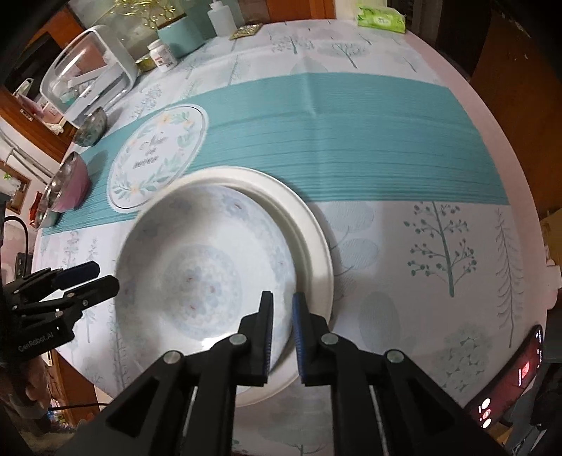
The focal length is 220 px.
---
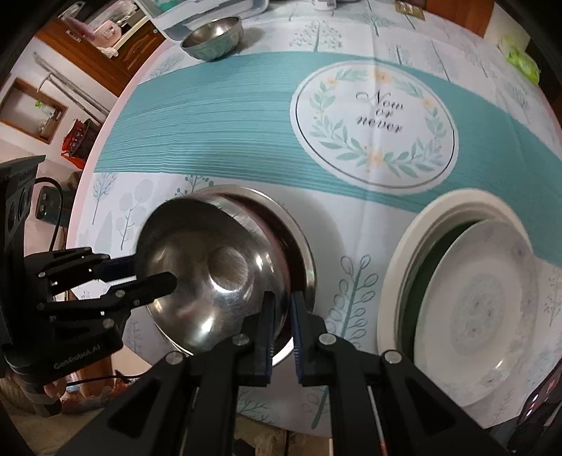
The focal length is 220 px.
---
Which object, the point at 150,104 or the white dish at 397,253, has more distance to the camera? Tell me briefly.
The point at 150,104 is farther.

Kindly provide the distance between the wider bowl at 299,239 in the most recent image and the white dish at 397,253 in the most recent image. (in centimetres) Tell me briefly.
About 8.5cm.

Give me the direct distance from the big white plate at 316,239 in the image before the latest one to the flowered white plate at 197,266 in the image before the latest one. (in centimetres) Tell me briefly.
The distance is about 10.5cm.

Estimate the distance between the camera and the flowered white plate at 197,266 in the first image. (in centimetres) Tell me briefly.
Looks like 17.8cm.

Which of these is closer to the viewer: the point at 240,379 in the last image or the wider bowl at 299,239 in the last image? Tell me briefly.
Should be the point at 240,379 in the last image.

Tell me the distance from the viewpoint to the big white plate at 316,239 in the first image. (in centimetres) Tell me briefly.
Depth: 16.7cm.

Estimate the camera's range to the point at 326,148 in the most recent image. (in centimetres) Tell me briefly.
Around 19.9cm.

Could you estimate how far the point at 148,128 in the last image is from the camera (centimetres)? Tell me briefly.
26.7cm, roughly.

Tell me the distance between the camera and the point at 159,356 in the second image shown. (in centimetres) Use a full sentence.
The camera is 21.3cm from the point at 159,356 in the second image shown.

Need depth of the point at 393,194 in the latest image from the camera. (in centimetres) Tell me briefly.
Around 18.0cm.

